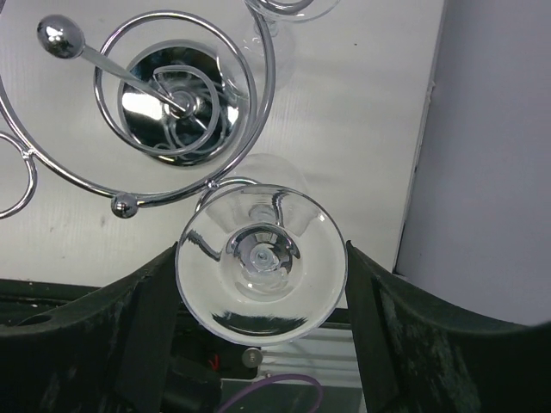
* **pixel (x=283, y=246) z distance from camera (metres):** 0.15
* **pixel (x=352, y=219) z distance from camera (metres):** 0.45
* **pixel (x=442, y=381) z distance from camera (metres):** 0.06
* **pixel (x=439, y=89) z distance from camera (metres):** 0.45
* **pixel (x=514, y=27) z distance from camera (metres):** 0.35
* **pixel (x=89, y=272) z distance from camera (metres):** 0.43
